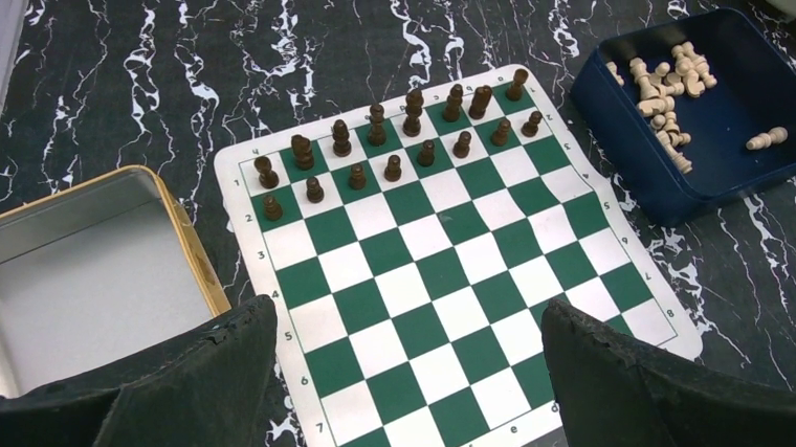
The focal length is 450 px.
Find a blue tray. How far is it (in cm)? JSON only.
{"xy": [760, 99], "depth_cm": 47.0}
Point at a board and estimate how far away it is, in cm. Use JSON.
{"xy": [412, 269], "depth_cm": 38.6}
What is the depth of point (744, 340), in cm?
39.2
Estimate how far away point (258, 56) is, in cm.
45.7
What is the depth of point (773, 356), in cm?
38.9
